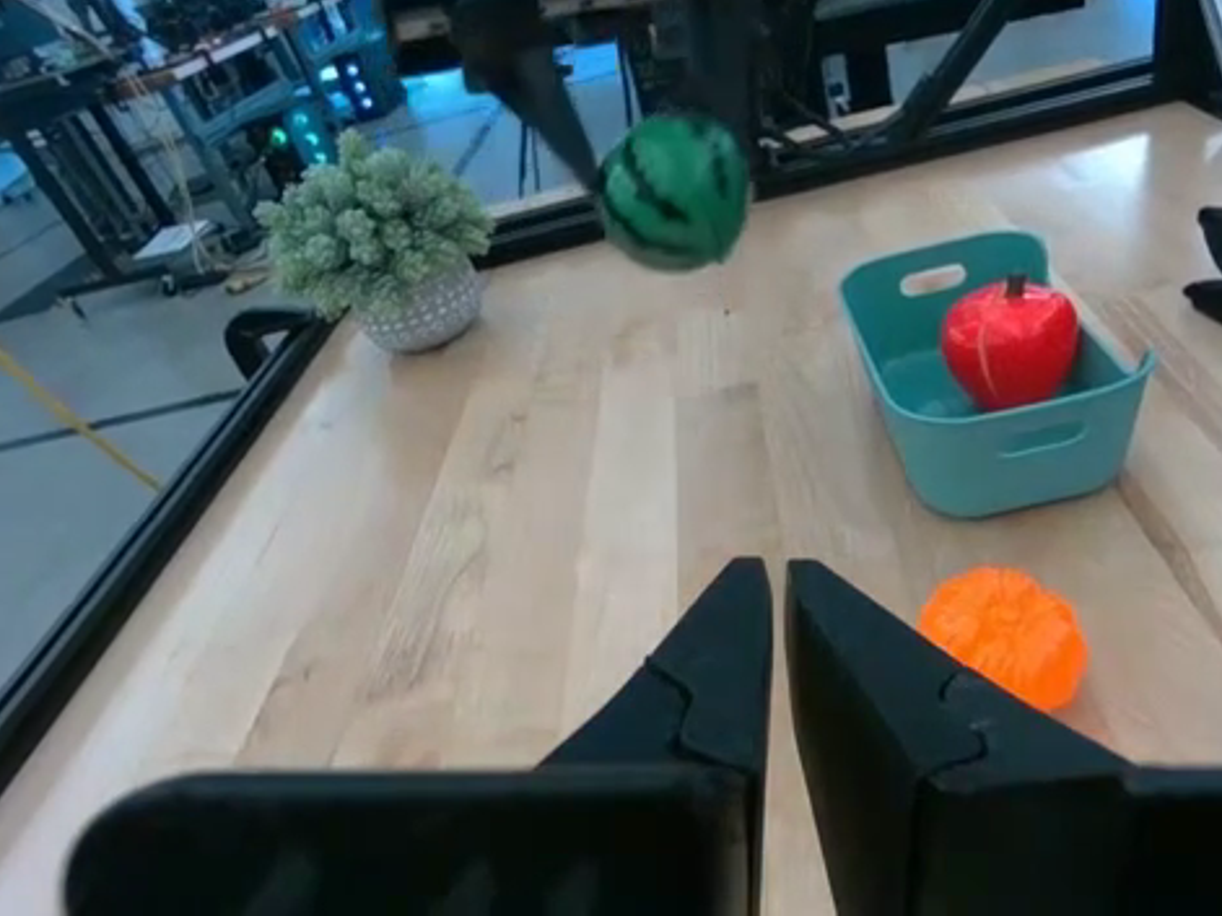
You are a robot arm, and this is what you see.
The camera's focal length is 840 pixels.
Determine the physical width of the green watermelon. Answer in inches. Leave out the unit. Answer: 2
